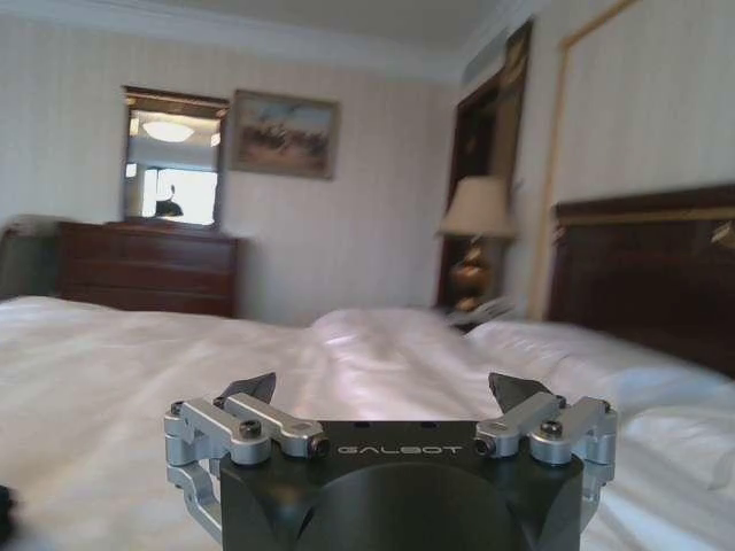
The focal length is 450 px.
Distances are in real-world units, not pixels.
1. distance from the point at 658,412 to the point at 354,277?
approx. 2.92 meters
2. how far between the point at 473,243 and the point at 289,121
approx. 1.87 meters
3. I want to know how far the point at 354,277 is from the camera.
approx. 3.70 meters
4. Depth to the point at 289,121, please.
approx. 3.49 meters
